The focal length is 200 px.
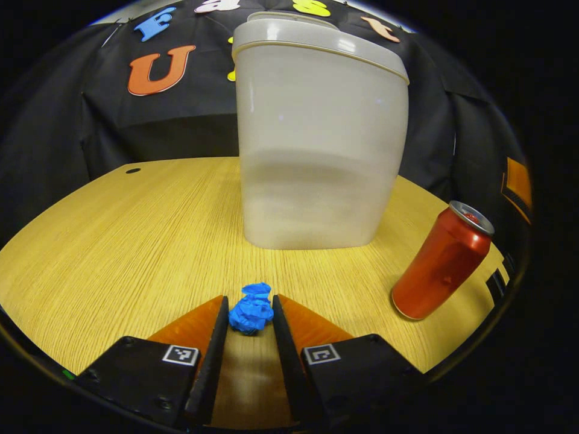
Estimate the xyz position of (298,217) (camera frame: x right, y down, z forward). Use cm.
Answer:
(1.0, 0.1, 19.8)

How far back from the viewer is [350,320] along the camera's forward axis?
5.43 inches

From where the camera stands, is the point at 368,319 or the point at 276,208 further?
the point at 276,208

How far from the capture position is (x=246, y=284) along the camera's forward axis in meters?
0.16

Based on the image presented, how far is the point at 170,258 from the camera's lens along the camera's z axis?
0.556 feet

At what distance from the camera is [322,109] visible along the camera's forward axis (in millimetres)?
136

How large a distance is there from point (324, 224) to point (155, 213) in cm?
24.2

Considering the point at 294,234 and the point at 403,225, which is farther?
the point at 403,225

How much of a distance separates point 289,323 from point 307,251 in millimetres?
124

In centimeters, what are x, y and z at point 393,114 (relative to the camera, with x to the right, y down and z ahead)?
(11.1, -11.4, 14.6)

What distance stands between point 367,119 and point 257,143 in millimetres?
106

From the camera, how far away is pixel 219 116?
0.54 meters

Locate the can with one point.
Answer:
(441, 269)

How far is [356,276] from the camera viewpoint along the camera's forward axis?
189 millimetres

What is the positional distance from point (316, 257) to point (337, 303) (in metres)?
0.07

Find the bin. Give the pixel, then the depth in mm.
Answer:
(318,138), 152 mm

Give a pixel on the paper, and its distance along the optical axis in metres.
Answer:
[251, 308], 0.117 metres

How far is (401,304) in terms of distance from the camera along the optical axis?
138mm

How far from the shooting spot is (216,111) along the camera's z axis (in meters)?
0.53

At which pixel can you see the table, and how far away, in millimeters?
[122,240], 173 millimeters

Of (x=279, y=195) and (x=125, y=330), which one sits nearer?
(x=125, y=330)
